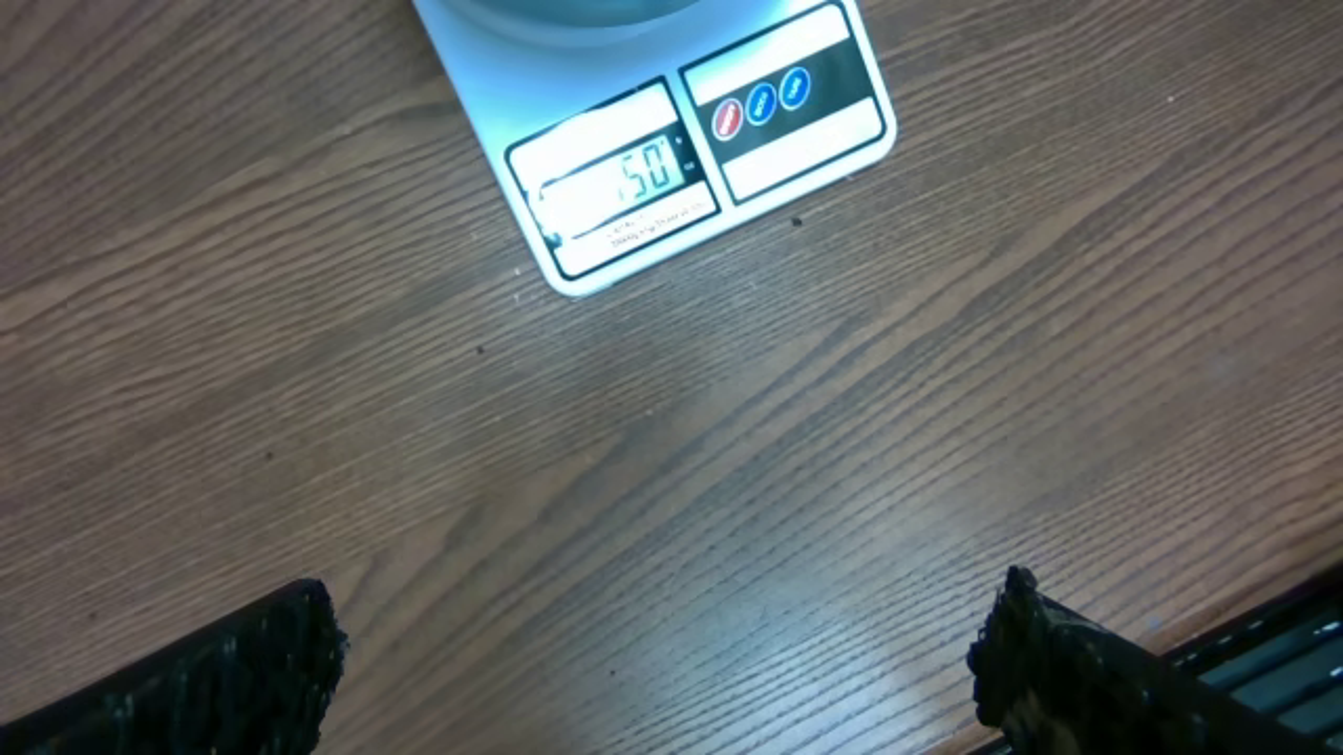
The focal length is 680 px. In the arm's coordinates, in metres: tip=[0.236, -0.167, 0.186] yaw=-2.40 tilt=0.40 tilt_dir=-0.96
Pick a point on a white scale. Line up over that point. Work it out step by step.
White scale: at (664, 124)
Spot straight below the gripper: (646, 431)
Gap right in the image: about 0.006 m
Gap up in the image: about 0.121 m
Image right, in the arm's axes = (cos(yaw), sin(yaw)) = (cos(-2.40), sin(-2.40)) = (-0.737, -0.675)
Image up, in the arm's axes = (-sin(yaw), cos(yaw)) = (0.675, -0.737)
Move = gap right * image right + gap up * image up = 0.006 * (-0.737, -0.675) + 0.121 * (0.675, -0.737) = (0.077, -0.093) m
Goal = tip + move = (0.236, -0.167) + (0.077, -0.093) = (0.313, -0.260) m
Length of the move = sqrt(0.077^2 + (-0.093)^2) = 0.121 m
Already lined up (within 0.02 m)? 0.121 >= 0.02, so no
